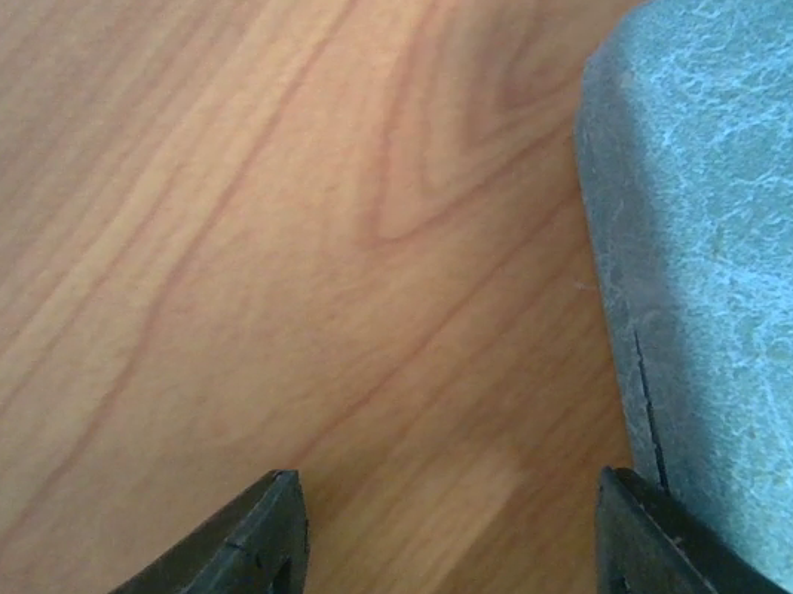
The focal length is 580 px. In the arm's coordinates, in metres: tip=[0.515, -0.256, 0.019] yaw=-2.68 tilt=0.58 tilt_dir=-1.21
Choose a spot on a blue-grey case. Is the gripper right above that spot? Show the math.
Blue-grey case: at (774, 308)
Spot straight below the gripper: (448, 499)
Offset right in the picture ≈ 0.038 m
Offset up in the picture ≈ 0.028 m
Picture right, in the arm's axes = (cos(yaw), sin(yaw)) = (cos(-2.68), sin(-2.68)) = (-0.895, -0.445)
Picture up, in the arm's axes = (-sin(yaw), cos(yaw)) = (0.445, -0.895)
Move = offset right × picture right + offset up × picture up = 0.038 × (-0.895, -0.445) + 0.028 × (0.445, -0.895) = (-0.022, -0.042) m
Goal = tip + move = (0.515, -0.256) + (-0.022, -0.042) = (0.493, -0.298) m
Length of the move = √((-0.022)² + (-0.042)²) = 0.047 m
Lined up (within 0.02 m)? 0.047 ≥ 0.02, so no
